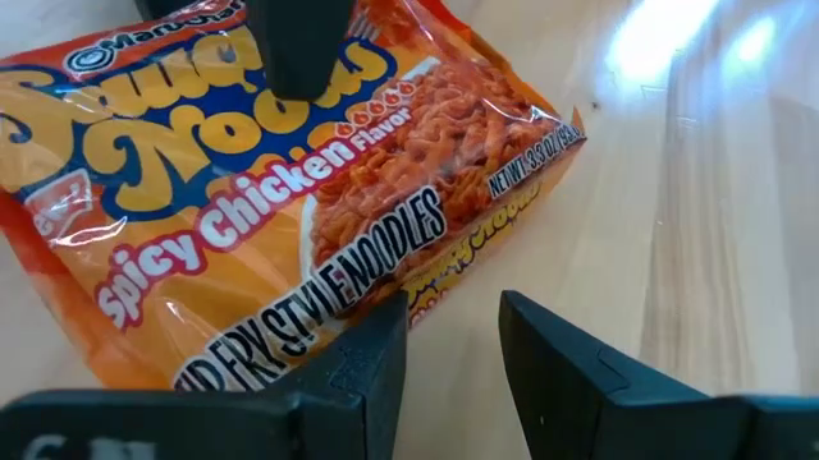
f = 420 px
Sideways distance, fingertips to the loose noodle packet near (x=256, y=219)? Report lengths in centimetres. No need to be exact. It comes to 4 cm left.
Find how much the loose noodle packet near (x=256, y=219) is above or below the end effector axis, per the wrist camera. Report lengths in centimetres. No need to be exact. 3 cm up relative to the gripper axis.
